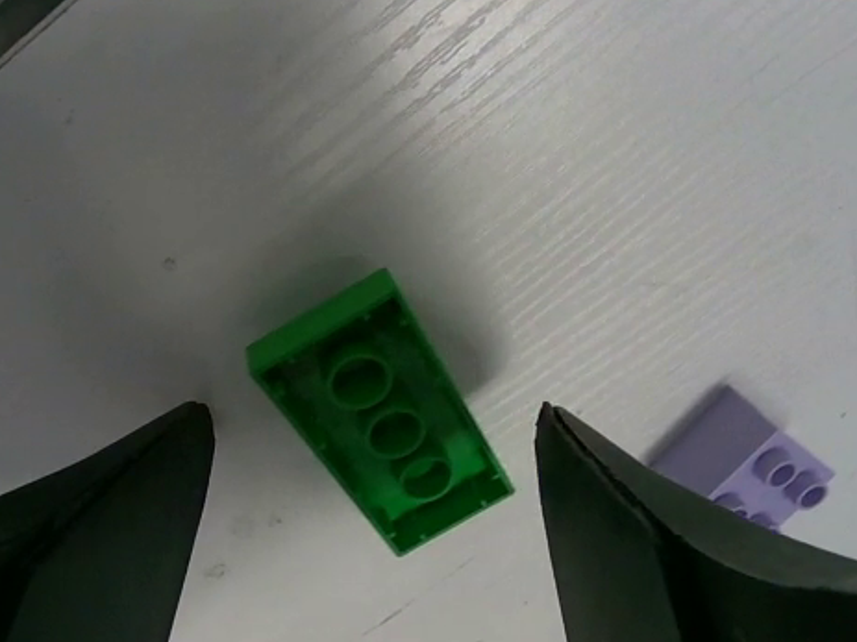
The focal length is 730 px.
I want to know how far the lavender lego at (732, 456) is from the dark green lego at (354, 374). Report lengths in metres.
It's about 0.099 m.
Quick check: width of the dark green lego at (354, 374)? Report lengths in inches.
Roughly 1.2 in.
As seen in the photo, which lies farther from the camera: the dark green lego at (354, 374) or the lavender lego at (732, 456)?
The lavender lego is deeper.
